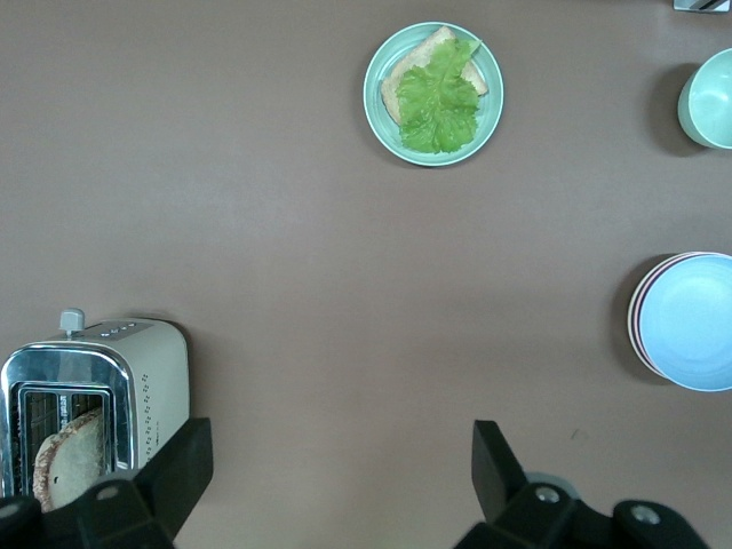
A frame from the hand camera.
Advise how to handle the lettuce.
Grip it gently to avoid tearing.
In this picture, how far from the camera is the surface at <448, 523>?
Approximately 695 millimetres.
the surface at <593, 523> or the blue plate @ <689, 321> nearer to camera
The surface at <593, 523>.
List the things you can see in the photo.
There is a toaster with a slice of bread in it, a plate with bread and lettuce, a stack of plates, a light green bowl, part of a metallic object and the black gripper.
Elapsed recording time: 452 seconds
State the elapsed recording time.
The elapsed recording time is 452 seconds.
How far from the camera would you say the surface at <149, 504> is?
Approximately 110 millimetres.
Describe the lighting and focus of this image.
The scene is evenly lit with soft shadows, and the objects are in clear focus.
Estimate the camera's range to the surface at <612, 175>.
Approximately 651 millimetres.
